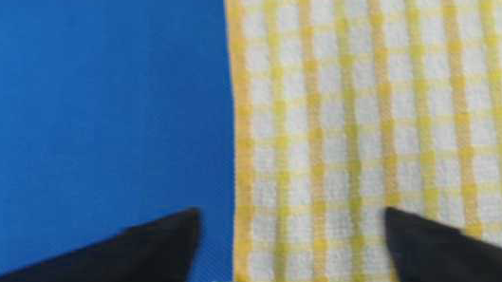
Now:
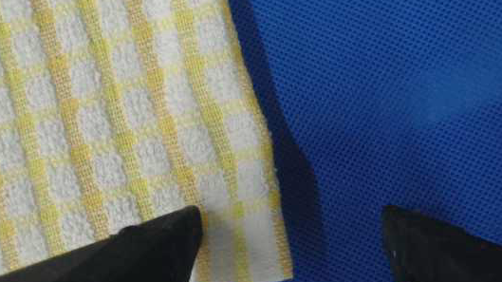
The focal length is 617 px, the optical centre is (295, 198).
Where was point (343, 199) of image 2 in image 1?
out of view
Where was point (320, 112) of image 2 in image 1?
out of view
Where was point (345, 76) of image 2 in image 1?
out of view
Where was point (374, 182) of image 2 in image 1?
out of view
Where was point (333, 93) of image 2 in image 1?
out of view
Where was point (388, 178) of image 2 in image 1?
out of view
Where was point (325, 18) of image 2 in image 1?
out of view
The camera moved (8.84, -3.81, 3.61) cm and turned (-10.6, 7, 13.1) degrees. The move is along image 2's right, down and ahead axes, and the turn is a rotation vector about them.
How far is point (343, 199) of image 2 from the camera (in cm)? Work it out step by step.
In image 1: out of view, so can't triangulate
Estimated depth ≈ 16.9 cm
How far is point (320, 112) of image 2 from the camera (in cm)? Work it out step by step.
In image 1: out of view, so can't triangulate
Estimated depth ≈ 16.9 cm
